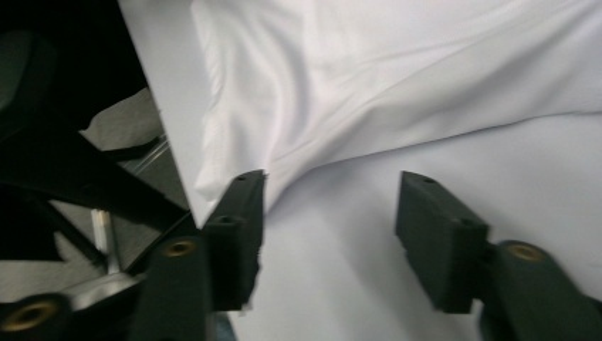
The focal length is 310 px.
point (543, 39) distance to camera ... 12.7cm
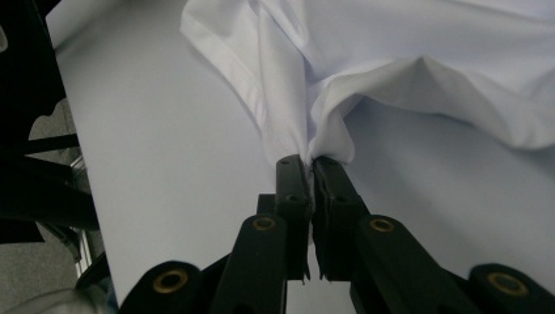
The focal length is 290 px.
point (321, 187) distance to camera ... 8.4cm
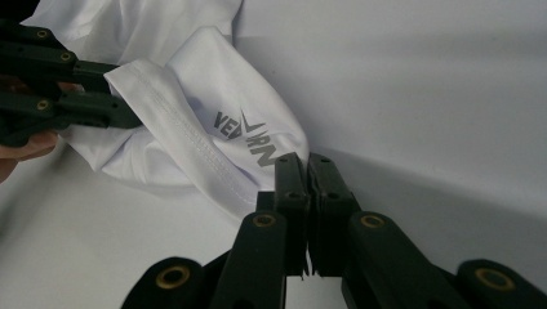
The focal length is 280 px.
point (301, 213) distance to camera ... 7.3cm
